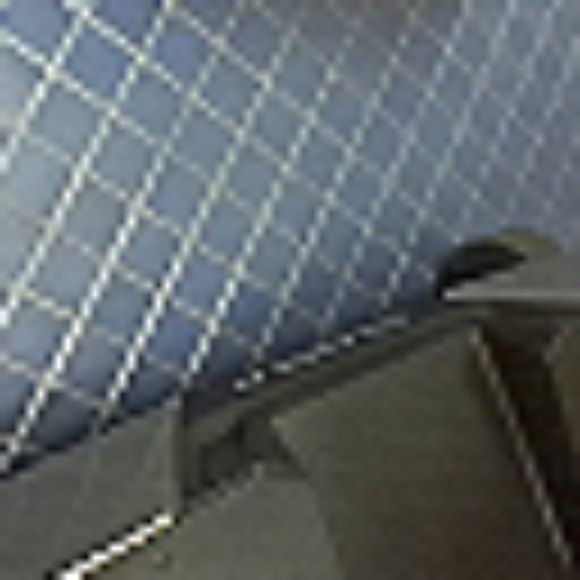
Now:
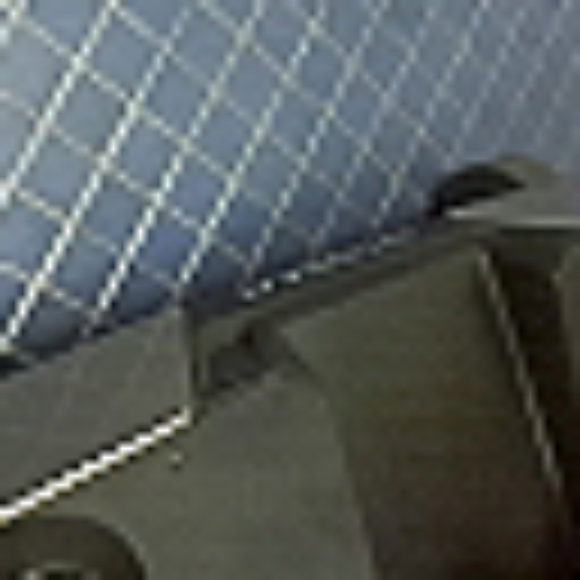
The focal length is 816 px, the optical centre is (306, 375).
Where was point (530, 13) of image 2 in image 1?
[529, 88]
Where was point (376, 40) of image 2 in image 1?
[374, 126]
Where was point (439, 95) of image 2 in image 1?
[440, 174]
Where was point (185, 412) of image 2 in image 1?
[168, 512]
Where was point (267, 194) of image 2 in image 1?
[271, 283]
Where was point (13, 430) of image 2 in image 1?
[5, 535]
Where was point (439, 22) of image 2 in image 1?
[437, 103]
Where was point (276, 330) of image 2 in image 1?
[268, 422]
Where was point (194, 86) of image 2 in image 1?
[195, 184]
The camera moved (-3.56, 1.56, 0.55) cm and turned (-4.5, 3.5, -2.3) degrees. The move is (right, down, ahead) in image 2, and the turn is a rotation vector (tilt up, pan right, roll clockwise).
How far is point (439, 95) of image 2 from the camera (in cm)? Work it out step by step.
In image 1: (440, 174)
Lens distortion: small
With the camera's turn undone = (440, 174) rotated by (4.5, -3.5, 2.3) degrees = (401, 111)
Disparity in x = 401 − 439 = -38 px
Pixels from centre = 401 − 306 = 95 px
Depth = (focal length × move right − pixels from centre × move ahead) ÷ disparity = (816 × (-3.56) − 95 × 0.55) ÷ (-38) = (-2904.96 − 52.25) ÷ (-38) = -2957.21 ÷ (-38) = 77.8 cm
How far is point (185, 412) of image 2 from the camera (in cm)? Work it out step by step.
In image 1: (168, 512)
Lens distortion: small
With the camera's turn undone = (168, 512) rotated by (4.5, -3.5, 2.3) degrees = (114, 441)
Disparity in x = 114 − 185 = -71 px
Pixels from centre = 114 − 306 = -192 px
Depth = (focal length × move right − pixels from centre × move ahead) ÷ disparity = (816 × (-3.56) − (-192) × 0.55) ÷ (-71) = (-2904.96 − (-105.6)) ÷ (-71) = -2799.36 ÷ (-71) = 39.4 cm
